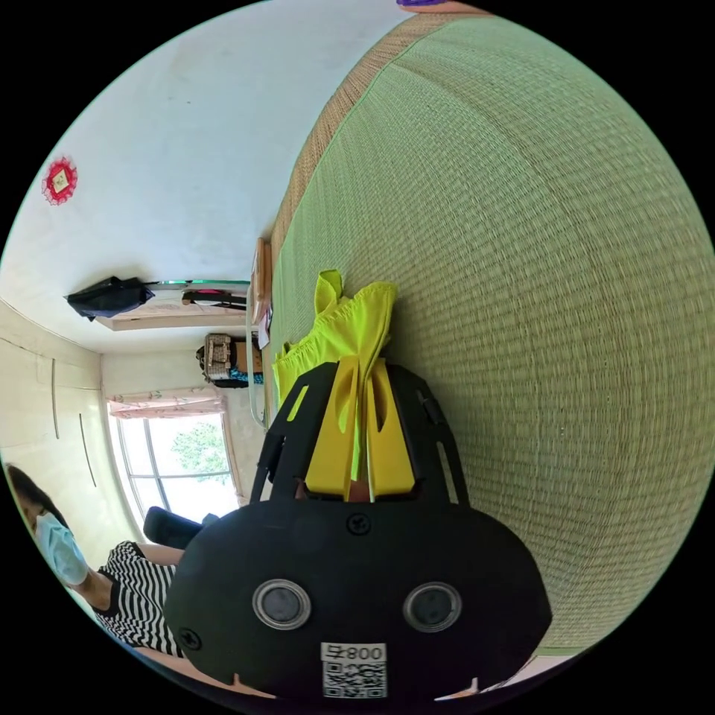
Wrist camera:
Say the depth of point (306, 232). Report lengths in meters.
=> 0.50
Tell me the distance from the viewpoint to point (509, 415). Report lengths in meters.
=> 0.12
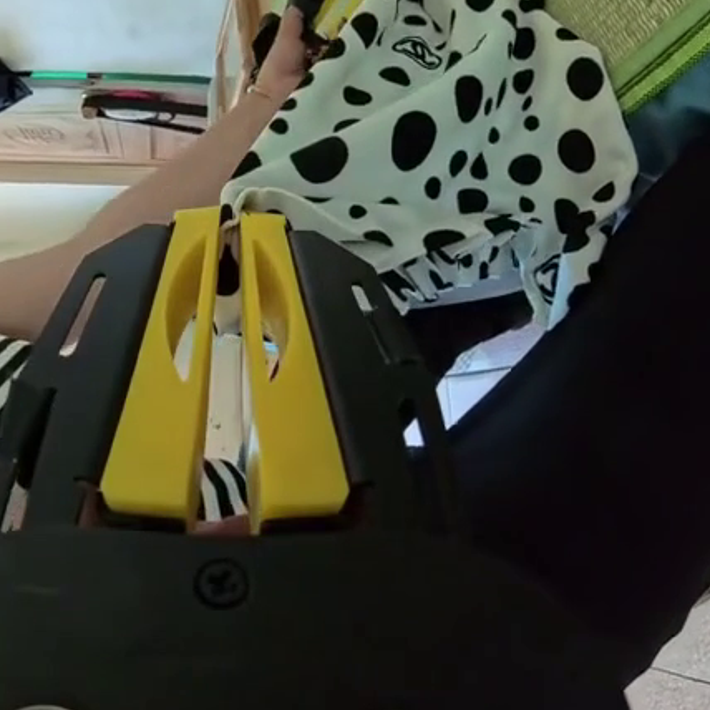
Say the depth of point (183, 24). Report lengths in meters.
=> 1.32
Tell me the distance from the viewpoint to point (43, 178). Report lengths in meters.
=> 2.35
